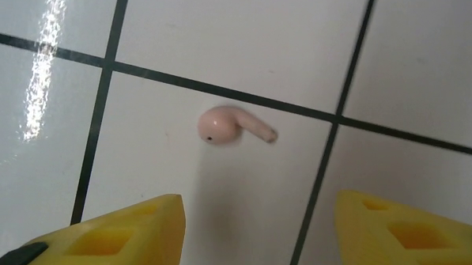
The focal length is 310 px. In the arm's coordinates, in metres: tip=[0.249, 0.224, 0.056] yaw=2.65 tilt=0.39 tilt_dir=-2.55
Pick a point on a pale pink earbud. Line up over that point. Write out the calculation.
Pale pink earbud: pixel (220, 125)
Going straight down, the gripper lands at: (237, 160)
Offset right in the image ≈ -0.007 m
Offset up in the image ≈ 0.017 m
Image right, in the arm's axes = (cos(yaw), sin(yaw)) = (cos(2.65), sin(2.65)) = (-0.882, 0.472)
Image up, in the arm's axes = (-sin(yaw), cos(yaw)) = (-0.472, -0.882)
Move = offset right × image right + offset up × image up = -0.007 × (-0.882, 0.472) + 0.017 × (-0.472, -0.882) = (-0.002, -0.018) m
Target = tip + move = (0.249, 0.224) + (-0.002, -0.018) = (0.247, 0.206) m
Distance to move = √((-0.002)² + (-0.018)²) = 0.018 m
Already lined up (within 0.02 m)? 0.018 < 0.02, so yes
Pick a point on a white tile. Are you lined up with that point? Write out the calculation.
White tile: pixel (245, 191)
Going straight down, the gripper lands at: (237, 160)
Offset right in the image ≈ 0.004 m
Offset up in the image ≈ -0.015 m
Image right, in the arm's axes = (cos(yaw), sin(yaw)) = (cos(2.65), sin(2.65)) = (-0.882, 0.472)
Image up, in the arm's axes = (-sin(yaw), cos(yaw)) = (-0.472, -0.882)
Move = offset right × image right + offset up × image up = 0.004 × (-0.882, 0.472) + (-0.015) × (-0.472, -0.882) = (0.004, 0.015) m
Target = tip + move = (0.249, 0.224) + (0.004, 0.015) = (0.253, 0.239) m
Distance to move = √(0.004² + 0.015²) = 0.016 m
Lined up (within 0.02 m)? 0.016 < 0.02, so yes
